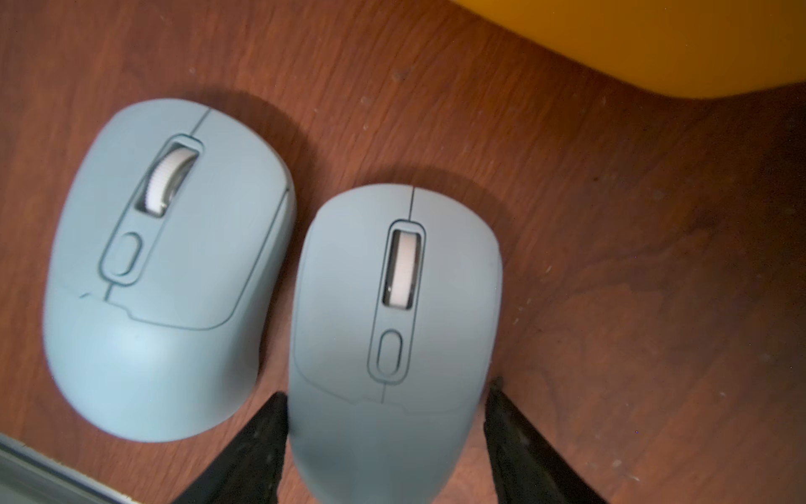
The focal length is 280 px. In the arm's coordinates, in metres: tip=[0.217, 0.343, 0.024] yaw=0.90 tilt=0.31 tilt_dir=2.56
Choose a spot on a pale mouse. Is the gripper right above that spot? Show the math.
Pale mouse: at (399, 292)
Going straight down, the gripper lands at: (396, 411)
Error right in the picture ~ 0.001 m
Error up in the picture ~ 0.043 m
Picture right, in the arm's axes = (cos(yaw), sin(yaw)) = (cos(0.90), sin(0.90)) = (0.622, 0.783)
Picture up, in the arm's axes = (-sin(yaw), cos(yaw)) = (-0.783, 0.622)
Move = error right * picture right + error up * picture up = 0.001 * (0.622, 0.783) + 0.043 * (-0.783, 0.622) = (-0.033, 0.028) m
New position = tip + move = (0.217, 0.343) + (-0.033, 0.028) = (0.184, 0.371) m
Distance to move = sqrt((-0.033)**2 + 0.028**2) = 0.043 m
Lined up (within 0.02 m)? 0.043 >= 0.02, so no
